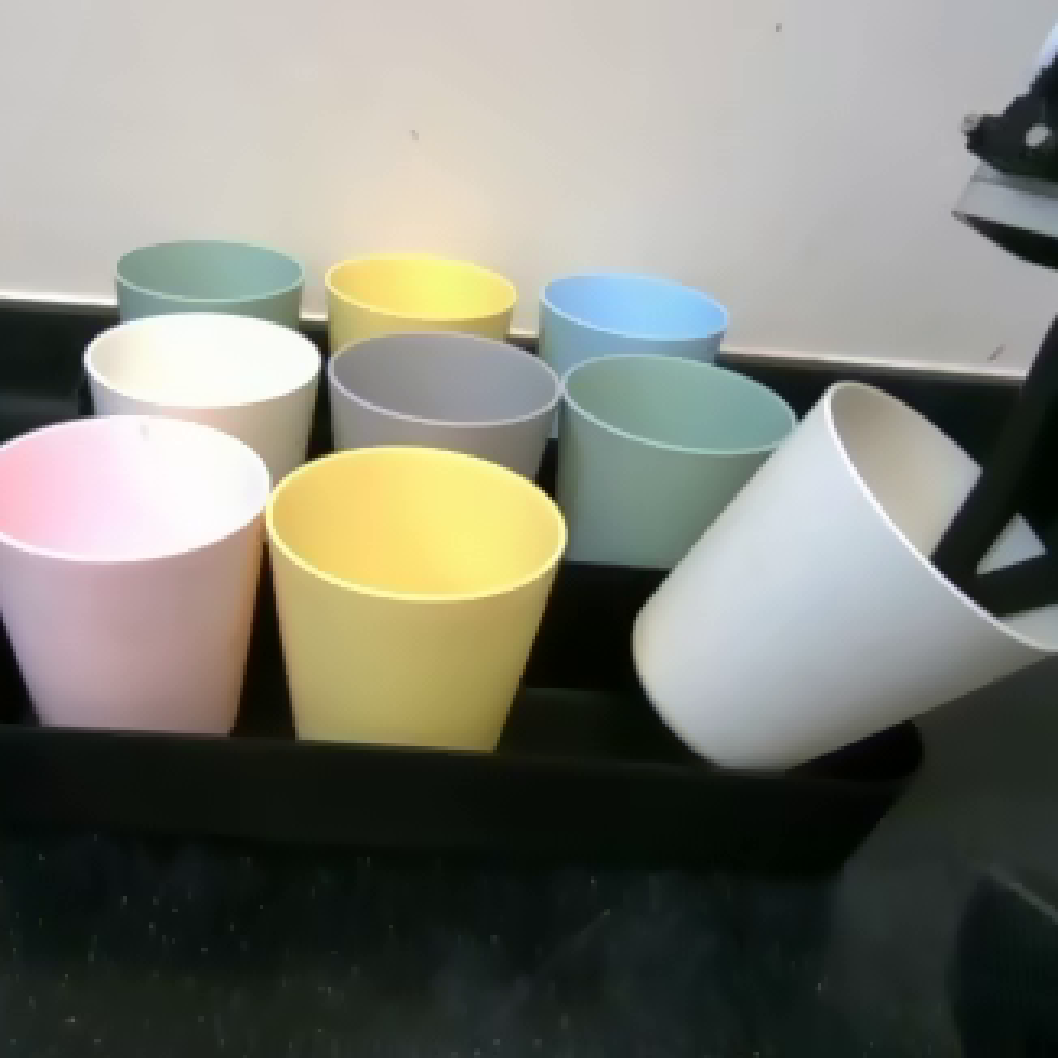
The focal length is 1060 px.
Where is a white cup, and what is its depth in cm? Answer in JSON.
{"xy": [806, 634], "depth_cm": 23.0}
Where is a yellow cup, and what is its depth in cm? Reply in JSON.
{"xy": [417, 533], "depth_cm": 29.8}
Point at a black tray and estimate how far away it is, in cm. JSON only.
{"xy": [592, 790], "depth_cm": 27.0}
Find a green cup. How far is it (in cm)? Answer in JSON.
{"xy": [634, 459], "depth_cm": 31.9}
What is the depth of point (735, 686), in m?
0.25
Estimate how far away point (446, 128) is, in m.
0.44
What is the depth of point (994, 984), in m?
0.09
